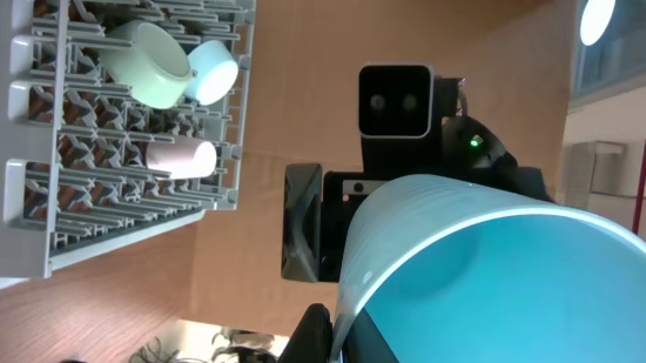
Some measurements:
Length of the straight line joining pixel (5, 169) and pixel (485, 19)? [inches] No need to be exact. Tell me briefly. Approximately 33 inches.
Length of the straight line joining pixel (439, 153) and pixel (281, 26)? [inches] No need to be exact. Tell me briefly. Approximately 28 inches.
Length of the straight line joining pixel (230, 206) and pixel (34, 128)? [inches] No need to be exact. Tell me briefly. Approximately 19 inches.
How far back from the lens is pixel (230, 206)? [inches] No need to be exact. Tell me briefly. The camera is 33 inches from pixel (230, 206).
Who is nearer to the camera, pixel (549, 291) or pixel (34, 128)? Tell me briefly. It's pixel (549, 291).
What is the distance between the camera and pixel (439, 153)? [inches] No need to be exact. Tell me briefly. Estimated at 9 inches.
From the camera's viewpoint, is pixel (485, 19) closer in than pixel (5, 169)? no
